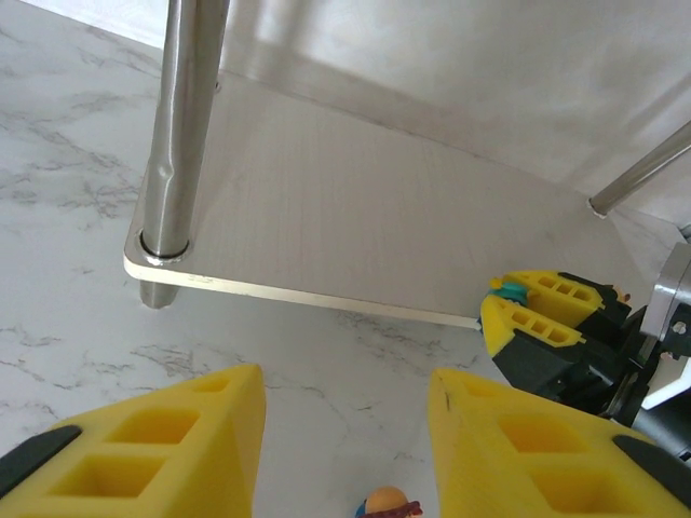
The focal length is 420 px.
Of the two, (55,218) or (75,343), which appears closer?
(75,343)

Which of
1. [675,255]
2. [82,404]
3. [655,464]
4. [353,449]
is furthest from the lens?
[353,449]

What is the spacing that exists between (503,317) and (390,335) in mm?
113

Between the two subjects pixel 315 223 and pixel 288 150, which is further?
pixel 288 150

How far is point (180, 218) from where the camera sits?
22.5 centimetres

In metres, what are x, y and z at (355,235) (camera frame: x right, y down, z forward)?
(0.009, -0.016, 0.317)

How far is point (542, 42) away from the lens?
45.6 cm

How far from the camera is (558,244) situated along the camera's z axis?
1.403 ft

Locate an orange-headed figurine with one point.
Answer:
[387, 504]

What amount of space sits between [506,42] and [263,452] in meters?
0.463

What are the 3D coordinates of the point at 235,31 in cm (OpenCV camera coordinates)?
(-11.1, -23.2, 43.1)

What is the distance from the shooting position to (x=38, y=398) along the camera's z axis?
0.237 meters

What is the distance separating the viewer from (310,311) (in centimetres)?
34.2

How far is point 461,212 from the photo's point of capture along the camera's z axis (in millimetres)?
389

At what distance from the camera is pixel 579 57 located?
473 mm

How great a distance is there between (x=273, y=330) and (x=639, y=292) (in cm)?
38.4

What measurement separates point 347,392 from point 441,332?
115 millimetres

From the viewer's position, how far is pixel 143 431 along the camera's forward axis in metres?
0.070
